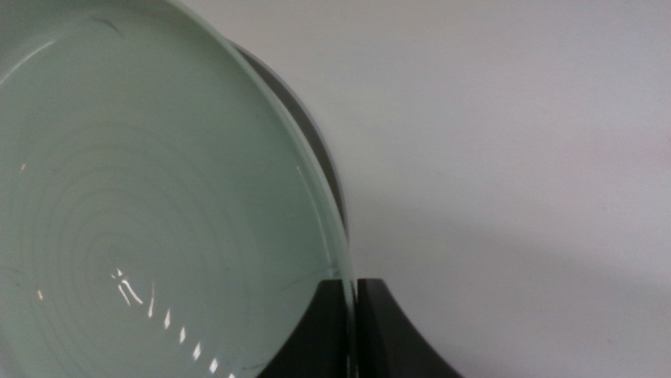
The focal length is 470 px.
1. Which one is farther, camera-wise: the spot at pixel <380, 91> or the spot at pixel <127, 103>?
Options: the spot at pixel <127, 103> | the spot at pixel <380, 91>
the spot at pixel <380, 91>
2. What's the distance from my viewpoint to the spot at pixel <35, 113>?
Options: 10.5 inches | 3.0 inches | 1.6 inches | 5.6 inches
5.6 inches
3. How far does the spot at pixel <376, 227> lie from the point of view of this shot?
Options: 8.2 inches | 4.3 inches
8.2 inches
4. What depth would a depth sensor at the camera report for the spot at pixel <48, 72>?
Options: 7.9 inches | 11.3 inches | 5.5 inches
5.5 inches
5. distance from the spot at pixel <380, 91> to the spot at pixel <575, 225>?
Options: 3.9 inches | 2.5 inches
3.9 inches
